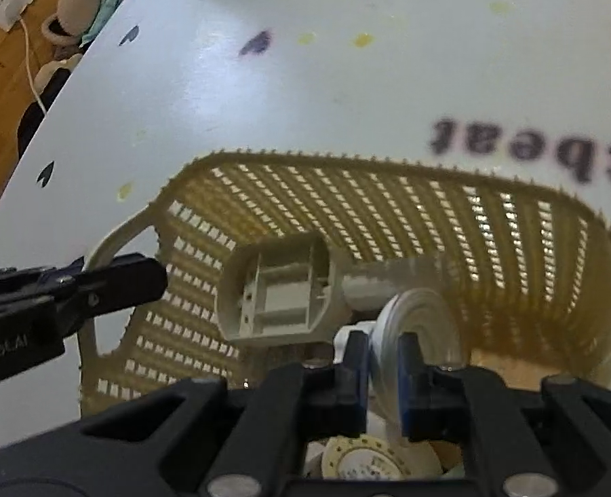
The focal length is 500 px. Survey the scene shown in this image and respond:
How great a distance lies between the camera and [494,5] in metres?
0.294

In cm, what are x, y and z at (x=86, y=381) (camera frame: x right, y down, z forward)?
(-9.4, 5.6, 19.5)

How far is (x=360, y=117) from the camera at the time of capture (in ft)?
1.010

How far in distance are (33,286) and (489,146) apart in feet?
0.763

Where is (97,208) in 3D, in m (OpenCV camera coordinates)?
(-0.180, -0.032, 0.406)

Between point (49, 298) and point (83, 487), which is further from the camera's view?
point (49, 298)

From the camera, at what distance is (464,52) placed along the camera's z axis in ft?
0.951

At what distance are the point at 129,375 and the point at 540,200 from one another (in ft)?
0.596

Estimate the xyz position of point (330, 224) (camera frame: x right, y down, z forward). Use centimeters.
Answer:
(1.1, -1.0, 21.2)

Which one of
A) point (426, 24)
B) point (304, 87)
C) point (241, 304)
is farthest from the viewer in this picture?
point (304, 87)

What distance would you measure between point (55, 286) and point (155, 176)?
0.731 feet

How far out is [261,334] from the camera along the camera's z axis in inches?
8.87

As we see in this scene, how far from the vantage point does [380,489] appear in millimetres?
58

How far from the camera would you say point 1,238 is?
0.485 m

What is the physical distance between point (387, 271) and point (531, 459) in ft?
0.470

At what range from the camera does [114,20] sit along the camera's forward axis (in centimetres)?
57.1

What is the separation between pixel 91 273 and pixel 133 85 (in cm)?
33.4

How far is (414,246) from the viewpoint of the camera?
0.199m

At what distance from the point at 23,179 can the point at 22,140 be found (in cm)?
47.2

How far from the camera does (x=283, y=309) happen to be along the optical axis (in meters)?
0.222

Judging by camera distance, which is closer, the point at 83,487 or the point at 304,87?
the point at 83,487

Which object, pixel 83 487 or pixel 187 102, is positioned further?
pixel 187 102

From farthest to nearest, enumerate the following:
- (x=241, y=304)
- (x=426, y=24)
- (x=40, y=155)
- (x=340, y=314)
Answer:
(x=40, y=155)
(x=426, y=24)
(x=241, y=304)
(x=340, y=314)
